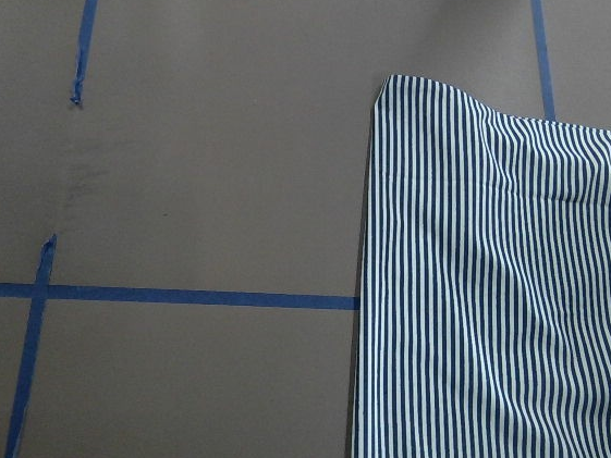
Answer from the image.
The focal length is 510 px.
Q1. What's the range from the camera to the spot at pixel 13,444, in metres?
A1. Around 0.33 m.

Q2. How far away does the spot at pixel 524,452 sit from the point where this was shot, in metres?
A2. Estimated at 0.36 m.

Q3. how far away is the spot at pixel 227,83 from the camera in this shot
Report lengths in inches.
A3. Maybe 17 in.

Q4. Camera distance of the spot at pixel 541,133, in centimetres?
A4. The camera is 43 cm from the spot at pixel 541,133.

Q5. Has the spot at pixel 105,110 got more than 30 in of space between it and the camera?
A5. No.

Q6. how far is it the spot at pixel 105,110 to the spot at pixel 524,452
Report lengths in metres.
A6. Roughly 0.41 m in a straight line.

